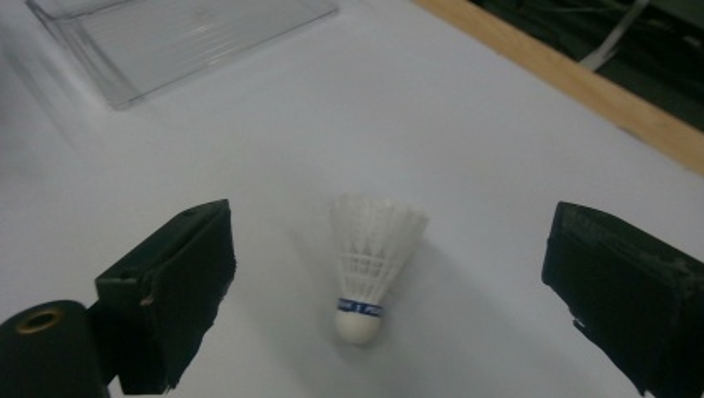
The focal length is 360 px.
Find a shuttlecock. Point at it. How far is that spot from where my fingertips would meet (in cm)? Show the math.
Where the fingertips would meet: pixel (380, 219), depth ~ 11.2 cm
Shuttlecock: pixel (377, 226), depth ~ 19.8 cm
Ahead = object depth - fingertip depth = 19.8 - 11.2 = 8.6 cm
Right of the fingertips ~ 0.6 cm
Down from the fingertips ~ 0.9 cm
Distance = sqrt(ahead**2 + right**2 + down**2) = sqrt(8.6**2 + 0.6**2 + 0.9**2) = 8.7 cm
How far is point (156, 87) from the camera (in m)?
0.306
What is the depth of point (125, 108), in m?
0.291
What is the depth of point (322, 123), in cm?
30.3
